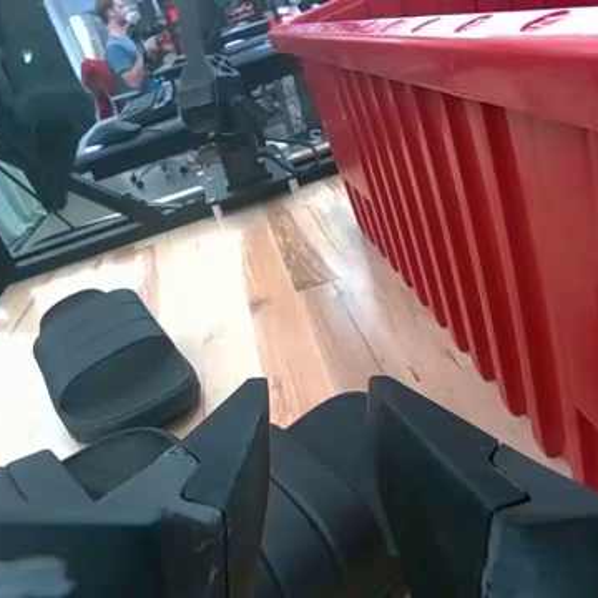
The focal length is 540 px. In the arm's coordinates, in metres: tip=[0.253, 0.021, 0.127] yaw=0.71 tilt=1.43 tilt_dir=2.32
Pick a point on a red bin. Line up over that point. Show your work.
Red bin: pixel (563, 140)
Going straight down, the gripper lands: below the image
Gap right in the image ≈ 0.072 m
Gap up in the image ≈ 0.055 m
Image right, in the arm's axes = (cos(yaw), sin(yaw)) = (cos(0.71), sin(0.71)) = (0.758, 0.652)
Image up, in the arm's axes = (-sin(yaw), cos(yaw)) = (-0.652, 0.758)
Move = gap right · image right + gap up · image up = 0.072 · (0.758, 0.652) + 0.055 · (-0.652, 0.758) = (0.019, 0.089) m
New position = tip + move = (0.253, 0.021) + (0.019, 0.089) = (0.272, 0.110) m
Distance to move = √(0.019² + 0.089²) = 0.091 m
Already lined up (within 0.02 m)? 0.091 ≥ 0.02, so no
